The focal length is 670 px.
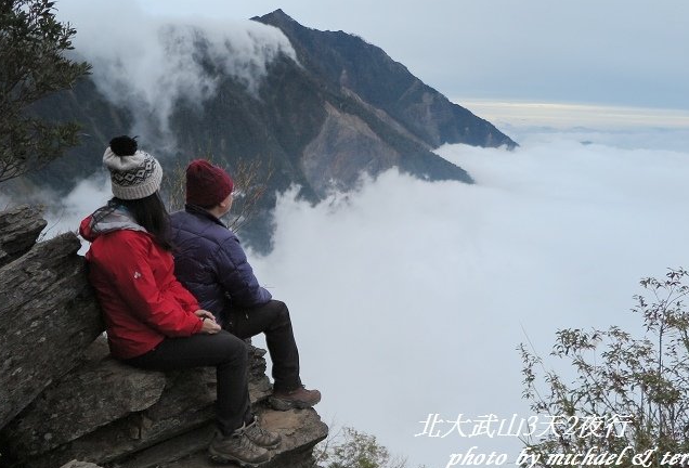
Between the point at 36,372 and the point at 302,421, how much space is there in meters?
2.23

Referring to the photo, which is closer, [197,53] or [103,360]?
[103,360]

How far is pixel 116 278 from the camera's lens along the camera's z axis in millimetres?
4578

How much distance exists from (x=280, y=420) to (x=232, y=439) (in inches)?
32.6

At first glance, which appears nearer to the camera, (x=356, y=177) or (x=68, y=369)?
(x=68, y=369)

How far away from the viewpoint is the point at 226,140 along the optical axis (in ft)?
100

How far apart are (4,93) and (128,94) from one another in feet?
39.0

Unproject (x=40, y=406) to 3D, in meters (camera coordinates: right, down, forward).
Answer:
(-2.24, 1.27, 5.03)

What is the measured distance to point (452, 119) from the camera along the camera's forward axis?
54578 mm

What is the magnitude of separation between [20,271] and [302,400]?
2.57 m

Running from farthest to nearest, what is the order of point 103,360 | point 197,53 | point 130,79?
point 197,53
point 130,79
point 103,360

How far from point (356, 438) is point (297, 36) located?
33860 mm

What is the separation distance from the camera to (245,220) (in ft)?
41.2

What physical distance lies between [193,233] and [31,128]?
5.24m

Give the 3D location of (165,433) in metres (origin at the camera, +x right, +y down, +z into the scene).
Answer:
(-1.39, 1.54, 5.28)

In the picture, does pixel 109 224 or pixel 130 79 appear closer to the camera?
pixel 109 224

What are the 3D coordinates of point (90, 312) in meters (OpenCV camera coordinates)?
(-1.92, 0.59, 5.13)

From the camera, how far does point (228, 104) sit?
31.1m

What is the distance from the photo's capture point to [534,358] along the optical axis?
20.1 ft

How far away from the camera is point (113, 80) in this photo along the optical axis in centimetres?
1905

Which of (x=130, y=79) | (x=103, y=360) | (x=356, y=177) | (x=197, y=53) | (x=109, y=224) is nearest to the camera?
(x=109, y=224)

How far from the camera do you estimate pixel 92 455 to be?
5.04 meters

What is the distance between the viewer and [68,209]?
1256cm
